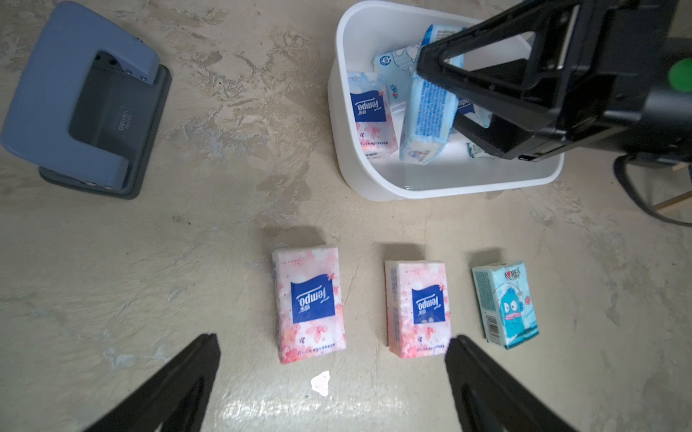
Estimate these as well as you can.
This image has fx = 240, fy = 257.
Would choosing the pink Tempo packet at pixel x=371, y=112 be an error if the request was for whichever of the pink Tempo packet at pixel x=371, y=112 and the teal packet at pixel x=504, y=305 is further right in the image?
yes
A gripper sweeps horizontally across the image from the left edge to the right edge. Which does it pass first, the teal packet at pixel x=504, y=305 or the pink Tempo packet at pixel x=371, y=112?
the pink Tempo packet
With a dark bar growing down from the image's top, would the pink Tempo packet at pixel x=371, y=112 stay uncovered longer than the teal packet at pixel x=504, y=305?
no
